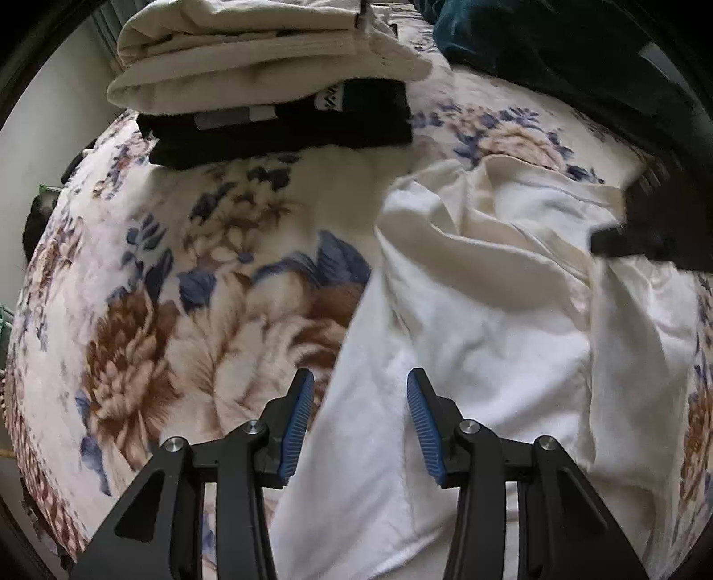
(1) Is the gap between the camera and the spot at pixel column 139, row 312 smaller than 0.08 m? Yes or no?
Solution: No
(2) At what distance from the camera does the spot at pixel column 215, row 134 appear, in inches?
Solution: I'd say 8.4 in.
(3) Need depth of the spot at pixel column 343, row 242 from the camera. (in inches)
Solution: The spot at pixel column 343, row 242 sits about 7.3 in away.
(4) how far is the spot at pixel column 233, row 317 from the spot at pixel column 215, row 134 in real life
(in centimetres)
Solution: Best guess: 19.7 cm.
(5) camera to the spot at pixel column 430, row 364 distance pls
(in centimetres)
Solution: 13.6 cm.
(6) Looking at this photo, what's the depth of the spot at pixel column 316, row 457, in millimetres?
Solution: 126 mm.
